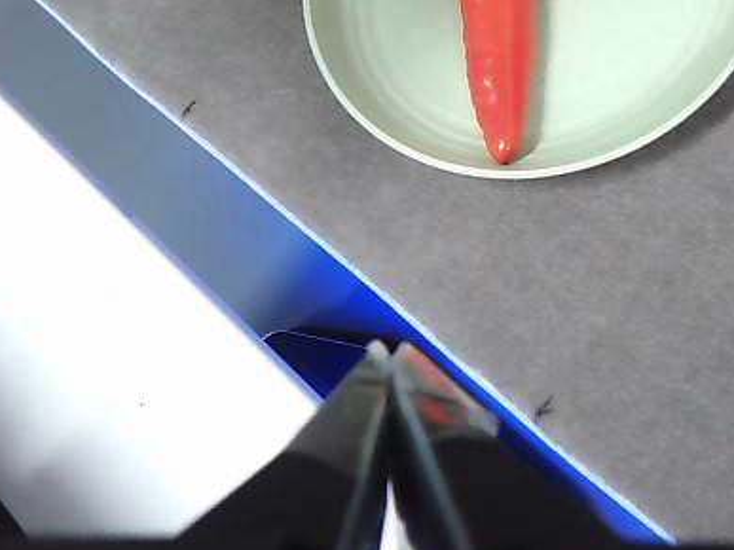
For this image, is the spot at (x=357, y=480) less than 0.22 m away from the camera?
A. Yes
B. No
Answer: A.
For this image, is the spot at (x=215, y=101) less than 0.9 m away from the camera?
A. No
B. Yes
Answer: B.
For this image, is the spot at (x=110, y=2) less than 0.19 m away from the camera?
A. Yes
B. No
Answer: B.
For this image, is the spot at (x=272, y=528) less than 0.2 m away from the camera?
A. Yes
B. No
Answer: A.
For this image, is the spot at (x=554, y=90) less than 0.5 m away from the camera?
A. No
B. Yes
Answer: B.
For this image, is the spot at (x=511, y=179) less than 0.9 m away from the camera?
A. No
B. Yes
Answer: B.
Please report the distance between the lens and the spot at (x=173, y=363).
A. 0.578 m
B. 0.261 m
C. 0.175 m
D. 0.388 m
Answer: D.
